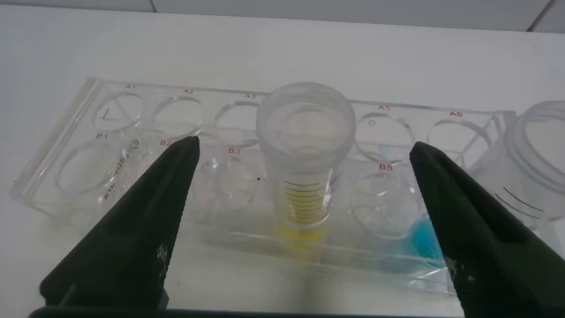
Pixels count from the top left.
<question>camera to the surface at (106, 261) distance pls
In cm, please.</question>
<answer>6.8 cm from the camera.</answer>
<question>please estimate depth for the surface at (410, 230)
In cm, please.</question>
<answer>Approximately 17.9 cm.</answer>
<question>Work out how far the surface at (259, 245) is from the camera's viewpoint. In cm, please.</question>
<answer>That's 19.0 cm.</answer>
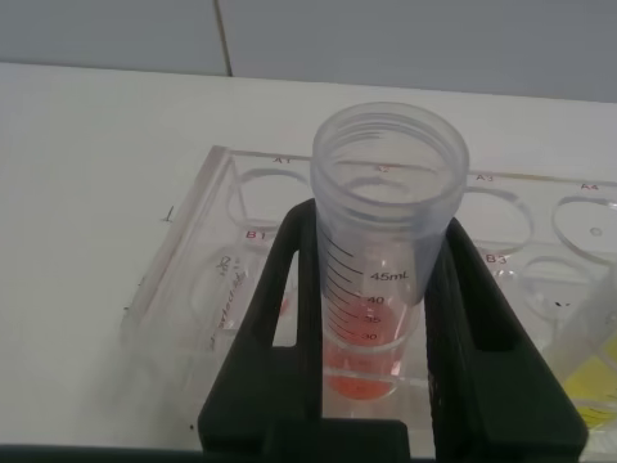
<question>camera to the surface at (537, 134) distance pls
In cm, please.</question>
<answer>27.3 cm from the camera.</answer>
<question>please estimate depth for the surface at (375, 266)
In cm, please.</question>
<answer>Approximately 10.3 cm.</answer>
<question>Work out how far the surface at (265, 299) is from the camera's viewpoint. In cm, please.</question>
<answer>That's 9.2 cm.</answer>
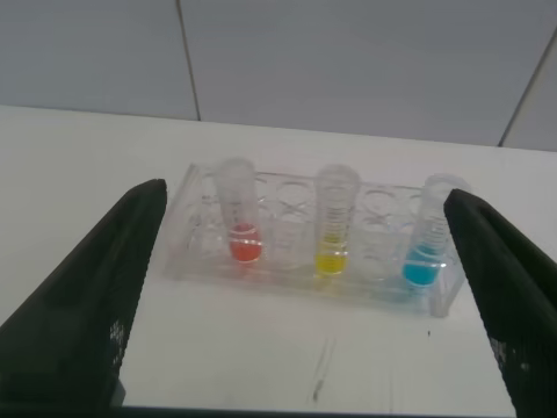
<question>camera to the surface at (303, 95) distance pls
In cm, please.</question>
<answer>47.6 cm from the camera.</answer>
<question>please estimate depth for the surface at (110, 88)
In cm, please.</question>
<answer>Approximately 51.6 cm.</answer>
<question>Work out how far the surface at (458, 73) is from the camera's viewpoint. In cm, please.</question>
<answer>That's 42.6 cm.</answer>
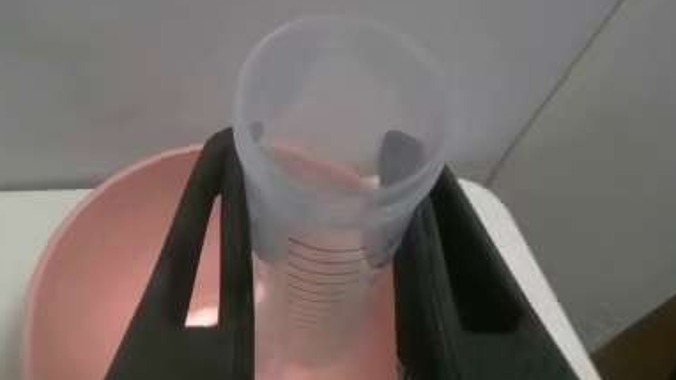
<question>camera to the bowl near (91, 327) distance pls
In cm, please.</question>
<answer>19.0 cm from the camera.</answer>
<question>please estimate depth for the surface at (103, 34)
In cm, please.</question>
<answer>Approximately 21.8 cm.</answer>
<question>Work out how far the surface at (53, 262) is from the camera's viewpoint. In cm, please.</question>
<answer>That's 17.1 cm.</answer>
